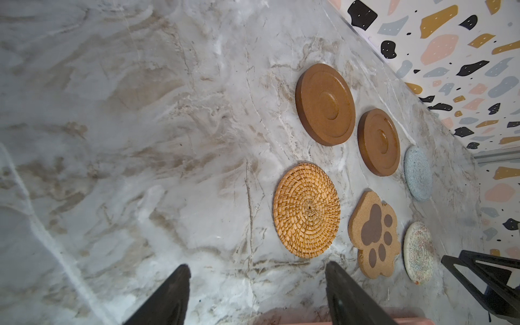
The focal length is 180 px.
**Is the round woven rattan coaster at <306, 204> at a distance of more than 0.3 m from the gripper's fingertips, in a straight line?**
no

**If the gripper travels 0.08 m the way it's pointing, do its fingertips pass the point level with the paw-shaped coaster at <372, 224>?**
no

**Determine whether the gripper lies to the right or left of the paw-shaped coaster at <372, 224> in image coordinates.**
left

